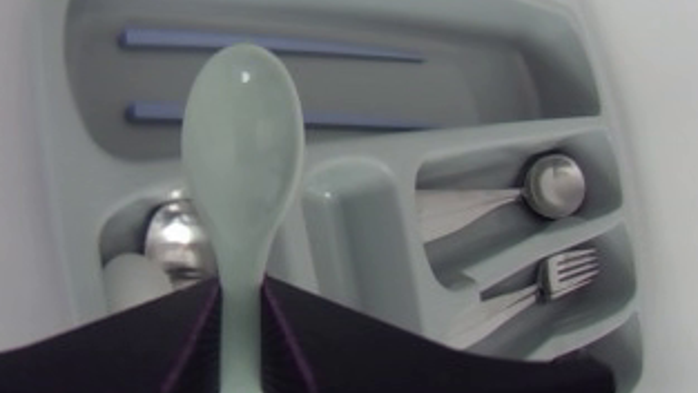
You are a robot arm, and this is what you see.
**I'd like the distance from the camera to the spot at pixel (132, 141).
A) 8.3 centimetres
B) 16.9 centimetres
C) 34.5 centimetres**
B

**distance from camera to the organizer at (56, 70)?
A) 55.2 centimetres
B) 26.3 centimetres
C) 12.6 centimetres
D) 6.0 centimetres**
C

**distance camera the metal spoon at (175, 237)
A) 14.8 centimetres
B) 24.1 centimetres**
A

